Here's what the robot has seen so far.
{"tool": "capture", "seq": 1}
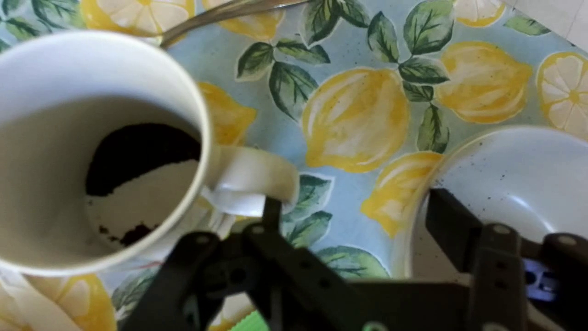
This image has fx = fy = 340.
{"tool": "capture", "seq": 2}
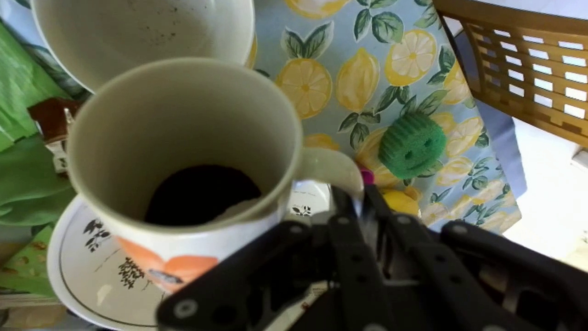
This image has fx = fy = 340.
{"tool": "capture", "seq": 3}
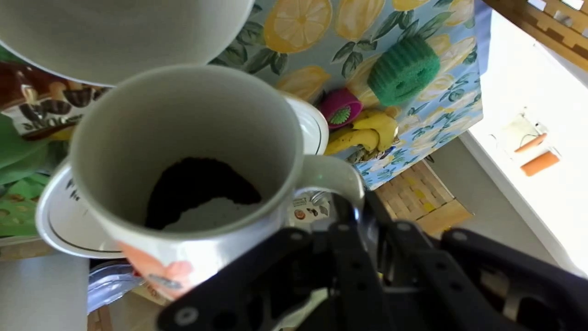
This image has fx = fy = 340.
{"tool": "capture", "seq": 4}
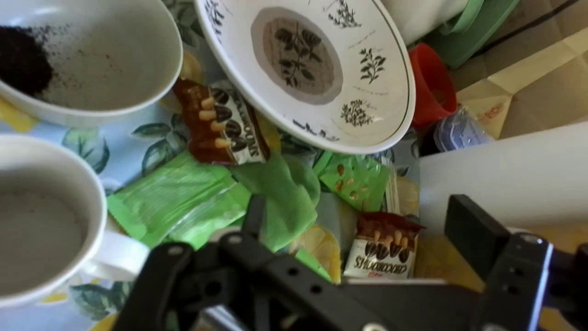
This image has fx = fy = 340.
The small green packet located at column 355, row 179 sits 41 cm from the camera.
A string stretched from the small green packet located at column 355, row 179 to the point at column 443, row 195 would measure 14 cm.
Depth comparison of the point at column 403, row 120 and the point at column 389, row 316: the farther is the point at column 403, row 120.
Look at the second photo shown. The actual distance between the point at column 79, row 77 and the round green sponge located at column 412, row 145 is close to 39 cm.
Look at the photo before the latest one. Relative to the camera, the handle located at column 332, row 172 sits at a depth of 16 cm.
